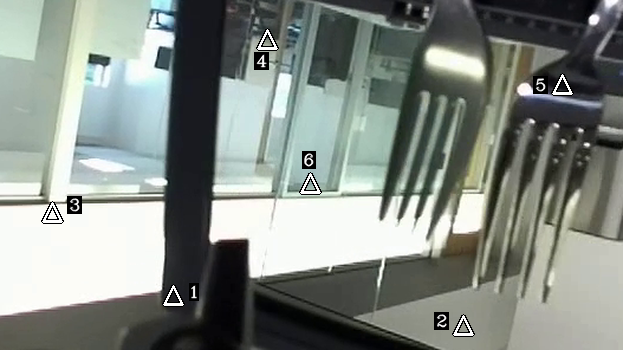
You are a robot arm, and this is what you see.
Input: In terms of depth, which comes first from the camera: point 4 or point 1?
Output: point 1
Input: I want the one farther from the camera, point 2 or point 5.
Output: point 2
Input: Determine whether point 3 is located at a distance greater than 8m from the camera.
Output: no
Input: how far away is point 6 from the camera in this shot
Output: 6.5m
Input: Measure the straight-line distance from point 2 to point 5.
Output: 4.5m
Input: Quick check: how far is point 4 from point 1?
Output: 6.3m
